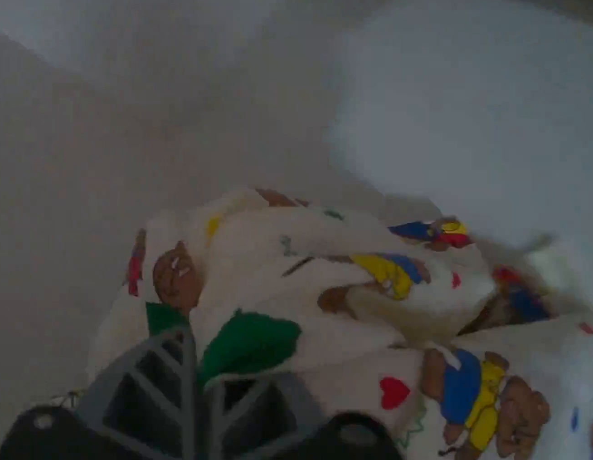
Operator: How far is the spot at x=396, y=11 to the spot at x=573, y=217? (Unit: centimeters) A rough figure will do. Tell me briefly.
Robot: The Euclidean distance from the spot at x=396, y=11 to the spot at x=573, y=217 measures 25 cm.
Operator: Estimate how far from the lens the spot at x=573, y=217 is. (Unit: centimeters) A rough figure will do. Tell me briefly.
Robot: The estimated depth of the spot at x=573, y=217 from the camera is 27 cm.
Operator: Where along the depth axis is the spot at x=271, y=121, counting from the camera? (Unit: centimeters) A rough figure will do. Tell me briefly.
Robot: Seen from the camera, the spot at x=271, y=121 lies at a depth of 48 cm.
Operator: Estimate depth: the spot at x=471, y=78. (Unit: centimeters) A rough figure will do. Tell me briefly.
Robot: Seen from the camera, the spot at x=471, y=78 lies at a depth of 34 cm.
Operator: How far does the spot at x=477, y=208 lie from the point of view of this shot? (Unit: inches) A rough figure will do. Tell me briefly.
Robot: The estimated depth of the spot at x=477, y=208 from the camera is 12 in.
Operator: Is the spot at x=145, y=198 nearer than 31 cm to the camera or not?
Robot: no
